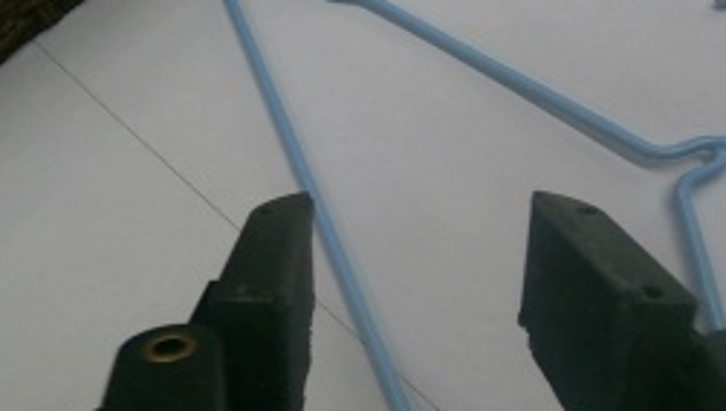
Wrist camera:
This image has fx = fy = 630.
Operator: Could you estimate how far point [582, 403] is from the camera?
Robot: roughly 8.0 centimeters
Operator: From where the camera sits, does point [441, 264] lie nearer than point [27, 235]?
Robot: yes
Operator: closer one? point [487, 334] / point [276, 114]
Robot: point [487, 334]
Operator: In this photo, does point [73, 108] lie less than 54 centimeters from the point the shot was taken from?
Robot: yes
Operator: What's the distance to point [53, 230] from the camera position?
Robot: roughly 21.2 centimeters
